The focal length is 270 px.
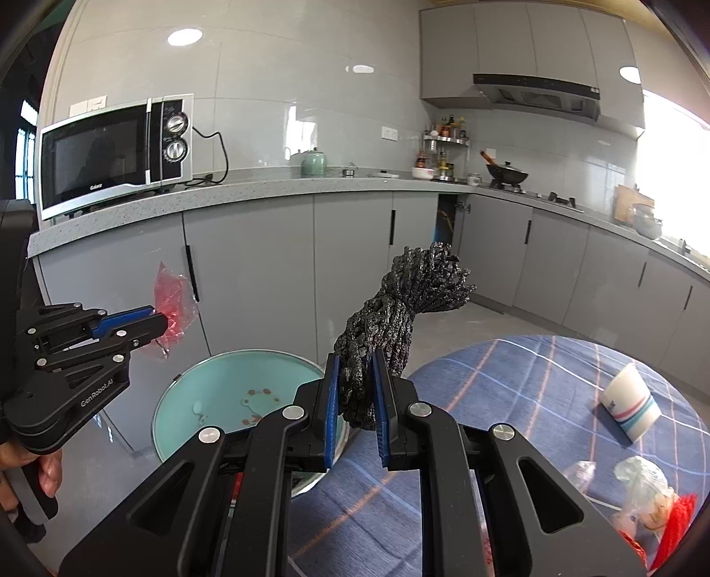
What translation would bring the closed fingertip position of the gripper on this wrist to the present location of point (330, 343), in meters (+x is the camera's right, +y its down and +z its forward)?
(-0.082, 0.173, 0.949)

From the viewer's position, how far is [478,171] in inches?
76.09

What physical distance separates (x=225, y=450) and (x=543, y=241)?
5.745 ft

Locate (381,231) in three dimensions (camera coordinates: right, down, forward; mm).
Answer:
(121, -233, 1061)

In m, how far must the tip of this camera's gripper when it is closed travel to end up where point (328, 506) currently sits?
0.12

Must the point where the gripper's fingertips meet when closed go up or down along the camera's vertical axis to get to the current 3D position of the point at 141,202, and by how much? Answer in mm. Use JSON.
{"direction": "up", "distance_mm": 222}

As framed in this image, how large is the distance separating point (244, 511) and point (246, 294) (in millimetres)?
744

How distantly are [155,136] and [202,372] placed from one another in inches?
23.86

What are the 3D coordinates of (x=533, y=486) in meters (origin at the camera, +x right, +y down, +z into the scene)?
(0.046, 0.050, 0.044)

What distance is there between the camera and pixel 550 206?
3.968 feet

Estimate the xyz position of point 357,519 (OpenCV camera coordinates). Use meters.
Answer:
(0.005, 0.157, 0.139)

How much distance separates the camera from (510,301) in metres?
1.57

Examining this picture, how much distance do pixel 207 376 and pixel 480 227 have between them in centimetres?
170.8

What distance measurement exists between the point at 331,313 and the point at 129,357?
0.91 metres

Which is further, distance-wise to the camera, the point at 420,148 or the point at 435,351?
the point at 420,148

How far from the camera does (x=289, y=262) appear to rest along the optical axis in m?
0.80

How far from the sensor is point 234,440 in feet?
0.22

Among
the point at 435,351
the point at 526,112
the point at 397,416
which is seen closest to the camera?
the point at 397,416

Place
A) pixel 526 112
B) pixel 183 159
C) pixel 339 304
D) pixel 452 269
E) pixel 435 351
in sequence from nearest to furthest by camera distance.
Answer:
pixel 452 269
pixel 183 159
pixel 339 304
pixel 435 351
pixel 526 112

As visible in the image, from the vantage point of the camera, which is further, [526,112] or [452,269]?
[526,112]

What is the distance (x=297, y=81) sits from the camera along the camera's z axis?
1094 millimetres

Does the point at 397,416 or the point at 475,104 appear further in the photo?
the point at 475,104

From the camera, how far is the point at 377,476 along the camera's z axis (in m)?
0.17

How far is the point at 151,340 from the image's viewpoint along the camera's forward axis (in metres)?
0.15

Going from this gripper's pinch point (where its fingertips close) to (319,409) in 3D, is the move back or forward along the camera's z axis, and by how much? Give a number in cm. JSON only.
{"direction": "back", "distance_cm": 5.1}

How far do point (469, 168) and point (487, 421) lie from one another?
2.27 metres

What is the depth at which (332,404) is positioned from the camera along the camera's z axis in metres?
0.08
